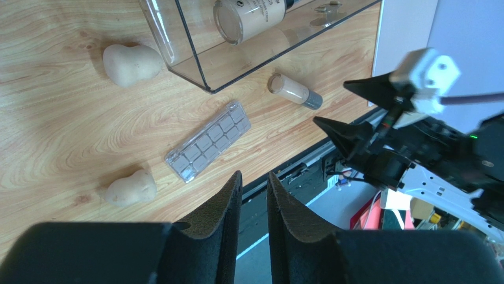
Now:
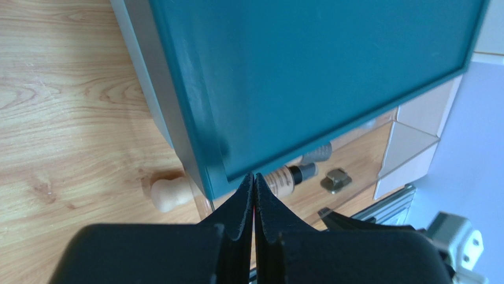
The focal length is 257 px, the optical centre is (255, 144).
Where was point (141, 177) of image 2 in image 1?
[87, 45]
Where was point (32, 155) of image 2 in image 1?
out of view
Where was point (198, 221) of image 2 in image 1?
[175, 116]
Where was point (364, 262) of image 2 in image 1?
on the gripper
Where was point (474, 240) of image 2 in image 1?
moved
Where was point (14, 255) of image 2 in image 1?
out of view
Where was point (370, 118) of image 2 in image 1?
out of view
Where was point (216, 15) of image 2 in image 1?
out of view
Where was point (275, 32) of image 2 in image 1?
out of view
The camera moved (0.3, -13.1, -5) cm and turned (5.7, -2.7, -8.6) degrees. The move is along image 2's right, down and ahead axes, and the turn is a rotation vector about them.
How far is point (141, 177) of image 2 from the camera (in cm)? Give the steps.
Match in image 1: (87, 45)
Lens distortion: small
With the camera's turn undone = (87, 45) rotated by (-5.7, 2.7, 8.6) degrees = (123, 54)
Disparity in y = 54 - 177 = -123 px
Pixels from centre = 54 - 144 = -90 px
Depth = (focal length * move down - pixels from centre * move ahead) / disparity = (257 * (-13.1) - (-90) * (-5)) / (-123) = (-3366.7 - 450) / (-123) = -3816.7 / (-123) = 31.0 cm
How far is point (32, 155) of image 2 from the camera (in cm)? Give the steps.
Match in image 1: out of view, so can't triangulate
Depth: about 23.8 cm
